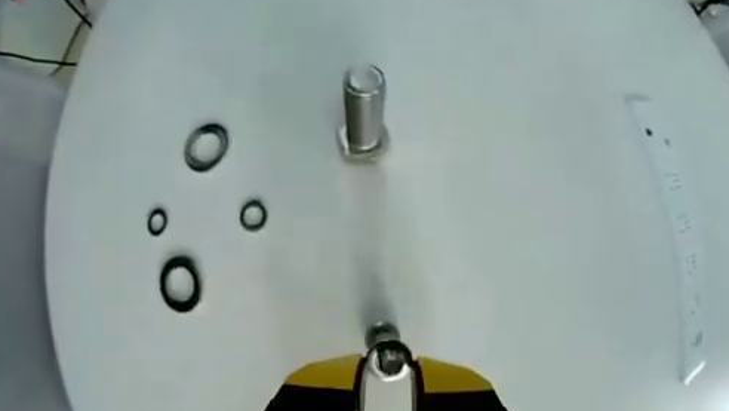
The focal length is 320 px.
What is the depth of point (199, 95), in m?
0.19
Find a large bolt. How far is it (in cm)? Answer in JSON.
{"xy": [365, 110], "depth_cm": 13.7}
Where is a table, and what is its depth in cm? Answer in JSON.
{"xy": [528, 83], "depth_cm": 20.6}
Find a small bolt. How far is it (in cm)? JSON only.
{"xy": [388, 355], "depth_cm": 12.1}
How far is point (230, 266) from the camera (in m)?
0.17
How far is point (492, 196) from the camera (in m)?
0.19
